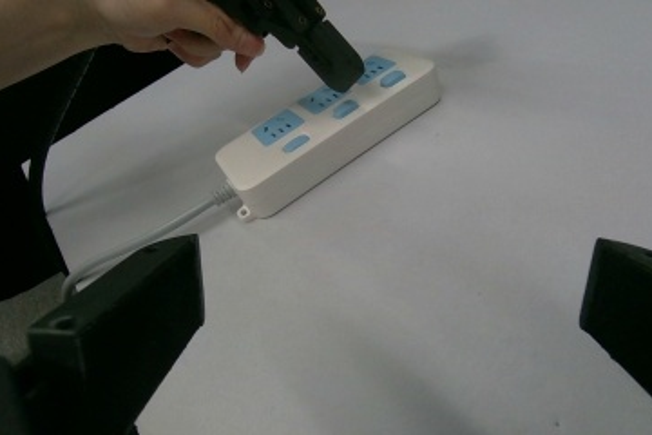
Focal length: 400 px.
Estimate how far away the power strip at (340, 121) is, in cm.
27.3
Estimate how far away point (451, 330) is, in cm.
17.3
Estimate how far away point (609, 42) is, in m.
0.267
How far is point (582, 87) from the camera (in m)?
0.247
